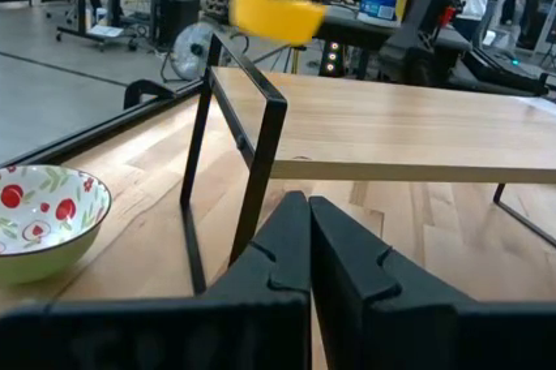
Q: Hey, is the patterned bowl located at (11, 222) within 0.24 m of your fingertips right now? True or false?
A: false
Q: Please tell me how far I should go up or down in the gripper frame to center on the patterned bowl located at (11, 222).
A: down by 0.115 m
